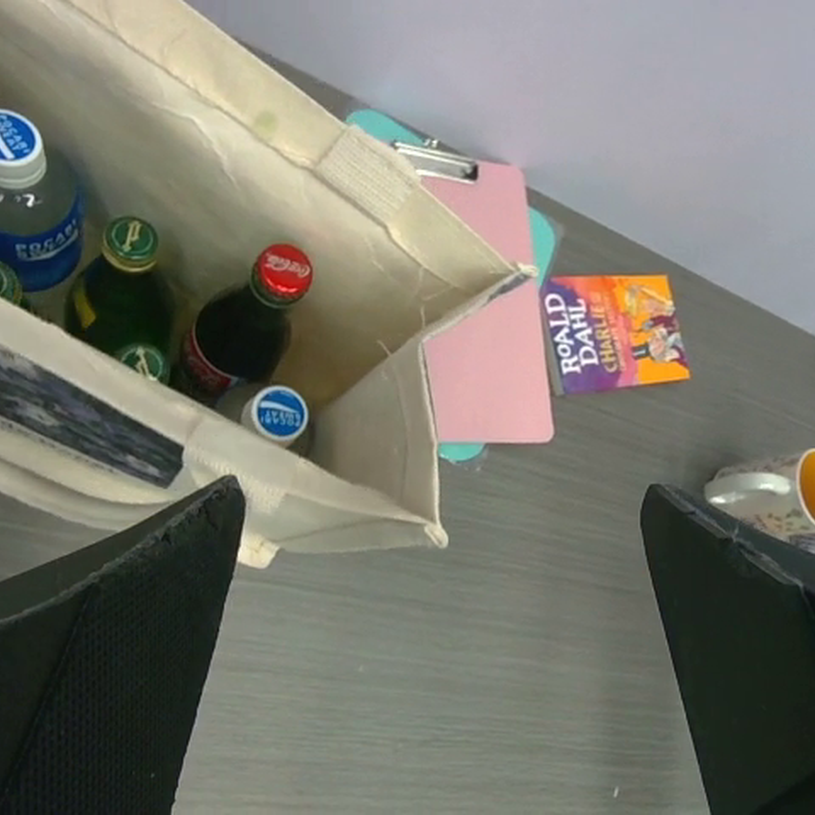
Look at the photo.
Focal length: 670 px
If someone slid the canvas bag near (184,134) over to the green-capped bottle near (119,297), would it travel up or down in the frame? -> down
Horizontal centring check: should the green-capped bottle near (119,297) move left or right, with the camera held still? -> right
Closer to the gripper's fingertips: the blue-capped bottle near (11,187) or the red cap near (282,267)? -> the red cap
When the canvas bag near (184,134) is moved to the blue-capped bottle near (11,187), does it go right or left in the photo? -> left
